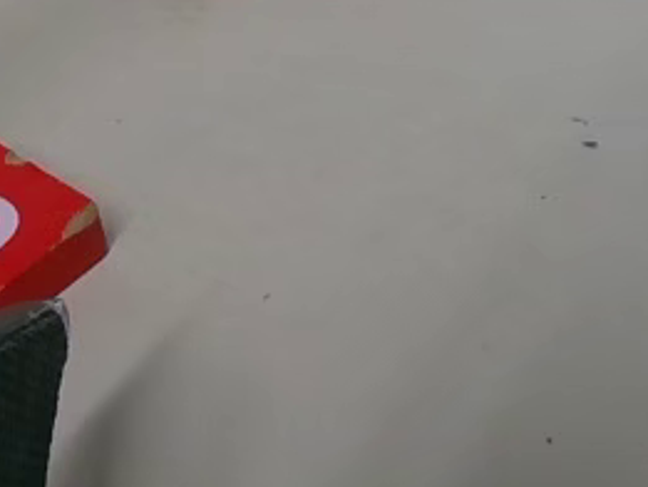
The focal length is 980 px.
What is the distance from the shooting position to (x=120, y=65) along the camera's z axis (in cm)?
18.1

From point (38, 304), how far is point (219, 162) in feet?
0.22

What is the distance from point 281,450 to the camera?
0.411ft

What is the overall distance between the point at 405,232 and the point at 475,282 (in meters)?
0.01

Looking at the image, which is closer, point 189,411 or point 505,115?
point 189,411

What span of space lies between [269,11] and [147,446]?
0.10 metres

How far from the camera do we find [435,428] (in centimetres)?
12.7

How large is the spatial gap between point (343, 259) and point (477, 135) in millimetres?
36

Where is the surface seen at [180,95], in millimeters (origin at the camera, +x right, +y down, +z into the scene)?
(-26, -26, 174)

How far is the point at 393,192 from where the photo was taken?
15.5cm

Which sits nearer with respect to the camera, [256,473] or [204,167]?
[256,473]

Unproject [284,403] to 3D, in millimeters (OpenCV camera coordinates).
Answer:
(-5, 21, 130)

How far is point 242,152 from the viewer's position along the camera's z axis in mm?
163

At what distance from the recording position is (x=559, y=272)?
0.475 feet

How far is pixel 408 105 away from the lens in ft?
0.56

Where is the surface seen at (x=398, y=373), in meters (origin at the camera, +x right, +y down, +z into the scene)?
(0.010, 0.017, 0.132)

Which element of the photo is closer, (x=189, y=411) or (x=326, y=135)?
(x=189, y=411)

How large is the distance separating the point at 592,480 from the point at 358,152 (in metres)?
0.07

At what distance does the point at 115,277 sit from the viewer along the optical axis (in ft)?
0.48

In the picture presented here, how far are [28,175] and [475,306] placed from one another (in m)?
0.07

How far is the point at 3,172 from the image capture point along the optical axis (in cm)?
14.3
